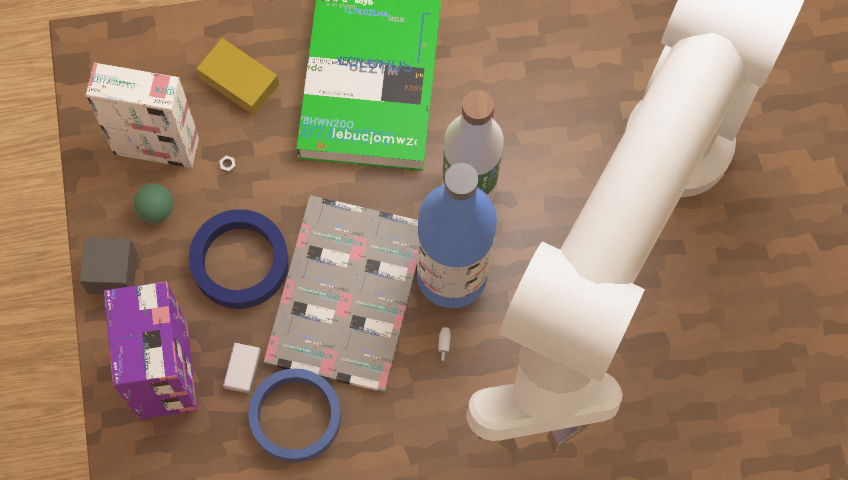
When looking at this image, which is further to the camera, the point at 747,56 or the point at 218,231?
the point at 218,231

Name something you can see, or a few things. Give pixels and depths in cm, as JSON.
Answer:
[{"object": "block", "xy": [242, 368], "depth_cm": 169.7}]

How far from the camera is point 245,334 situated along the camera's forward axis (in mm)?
1724

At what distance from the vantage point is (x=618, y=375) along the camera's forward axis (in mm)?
1715

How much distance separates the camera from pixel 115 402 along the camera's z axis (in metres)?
1.70

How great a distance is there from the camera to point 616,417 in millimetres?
1701

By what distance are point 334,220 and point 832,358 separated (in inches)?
21.68

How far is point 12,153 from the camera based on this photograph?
9.043 feet

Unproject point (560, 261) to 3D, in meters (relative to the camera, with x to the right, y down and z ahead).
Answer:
(0.118, 0.019, 1.407)

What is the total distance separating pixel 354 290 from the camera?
1.73m

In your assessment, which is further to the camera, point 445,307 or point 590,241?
point 445,307

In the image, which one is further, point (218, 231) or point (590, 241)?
point (218, 231)

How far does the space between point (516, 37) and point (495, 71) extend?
48mm

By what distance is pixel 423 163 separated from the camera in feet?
5.85

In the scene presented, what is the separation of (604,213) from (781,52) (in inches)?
20.65

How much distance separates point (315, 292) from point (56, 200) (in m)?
1.13

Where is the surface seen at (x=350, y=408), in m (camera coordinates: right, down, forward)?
(-0.077, 0.176, 1.701)

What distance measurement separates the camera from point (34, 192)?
2.73 metres
